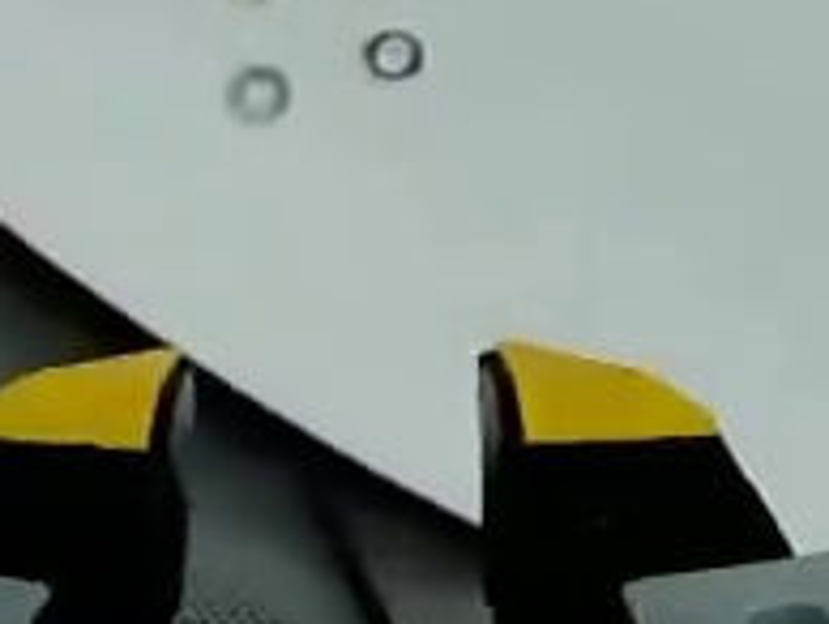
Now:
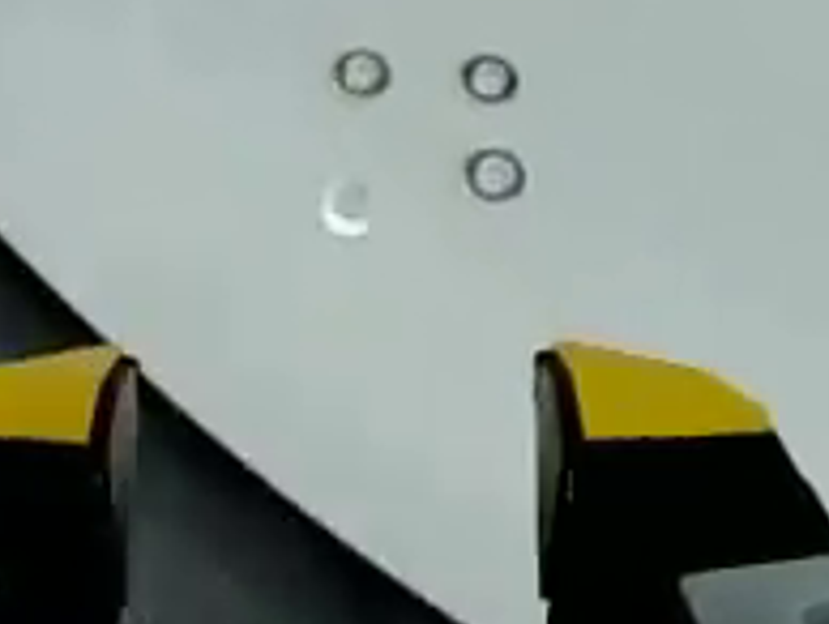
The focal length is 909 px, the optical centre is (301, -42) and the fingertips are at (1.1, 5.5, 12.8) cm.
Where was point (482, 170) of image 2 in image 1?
[382, 52]
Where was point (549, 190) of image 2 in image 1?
[447, 65]
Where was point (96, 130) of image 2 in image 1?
[5, 55]
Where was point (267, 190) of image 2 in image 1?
[172, 90]
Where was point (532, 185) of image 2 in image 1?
[429, 61]
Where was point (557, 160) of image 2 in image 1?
[453, 35]
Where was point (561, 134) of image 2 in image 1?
[457, 14]
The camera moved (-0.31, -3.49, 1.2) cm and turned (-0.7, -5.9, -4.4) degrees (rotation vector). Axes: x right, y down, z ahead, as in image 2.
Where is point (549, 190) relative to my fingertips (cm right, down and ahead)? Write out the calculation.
Same point in image 1: (447, 65)
Lens distortion: too large to triangulate
Depth: about 25.8 cm
Right of the camera: about 7.4 cm
Down from the camera: about 6.9 cm
Offset = (right, down, depth) - fingertips = (7.4, 6.9, 25.8) - (1.1, 5.5, 12.8) = (6.3, 1.4, 13.0) cm
If I closed now, would that point be between the fingertips? no
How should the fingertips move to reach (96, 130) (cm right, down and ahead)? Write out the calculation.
Same point in image 1: (5, 55)
Lens distortion: small
Without the rotation = (5, 55) rotated by (0.7, 5.9, 4.4) degrees = (100, 22)
Parallax in y = 22 - 130 = -108 px
Pixels from centre = 22 - (-42) = 64 px
Depth = (focal length * move down - pixels from centre * move ahead) / parallax = (909 * (-3.49) - 64 * 1.2) / (-108) = (-3172.41 - 76.8) / (-108) = -3249.21 / (-108) = 30.1 cm
Right of the camera: about -7.0 cm
Down from the camera: about 5.9 cm
Offset = (right, down, depth) - fingertips = (-7.0, 5.9, 30.1) - (1.1, 5.5, 12.8) = (-8.1, 0.4, 17.3) cm
If I closed now, would that point be between the fingertips? no
